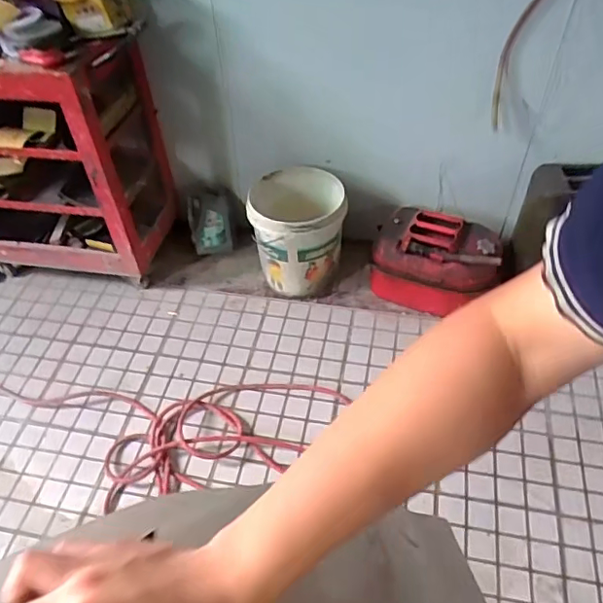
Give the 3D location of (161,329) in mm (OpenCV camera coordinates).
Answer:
(-498, 99, 1947)

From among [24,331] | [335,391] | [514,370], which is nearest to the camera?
[514,370]

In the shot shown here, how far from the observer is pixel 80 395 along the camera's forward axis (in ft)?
5.824

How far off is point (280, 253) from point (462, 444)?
151.6 cm

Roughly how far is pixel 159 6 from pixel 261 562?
1446 millimetres

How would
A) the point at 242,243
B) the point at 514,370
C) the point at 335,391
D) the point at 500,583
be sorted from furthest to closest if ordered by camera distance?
1. the point at 242,243
2. the point at 335,391
3. the point at 500,583
4. the point at 514,370

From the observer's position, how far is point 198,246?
221.4cm

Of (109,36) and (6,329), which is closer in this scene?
(109,36)

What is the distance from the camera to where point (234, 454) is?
1573mm

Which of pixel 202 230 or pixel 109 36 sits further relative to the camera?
pixel 202 230

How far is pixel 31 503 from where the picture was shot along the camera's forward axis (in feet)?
5.098

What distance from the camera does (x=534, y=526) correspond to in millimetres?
1434

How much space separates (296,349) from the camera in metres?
1.865

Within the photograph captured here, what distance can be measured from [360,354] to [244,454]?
53.0 centimetres

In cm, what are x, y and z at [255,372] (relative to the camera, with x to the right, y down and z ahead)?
(-15.3, 23.4, 180.9)

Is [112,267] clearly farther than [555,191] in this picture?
Yes

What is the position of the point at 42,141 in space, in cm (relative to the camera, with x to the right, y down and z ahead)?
(-78.3, -48.3, 164.9)

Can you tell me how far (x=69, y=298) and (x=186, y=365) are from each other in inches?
25.39

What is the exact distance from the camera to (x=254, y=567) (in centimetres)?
32.4

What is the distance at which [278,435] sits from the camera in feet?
5.389

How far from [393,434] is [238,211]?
6.192ft

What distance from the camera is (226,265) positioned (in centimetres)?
216.0

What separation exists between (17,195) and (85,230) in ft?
0.858
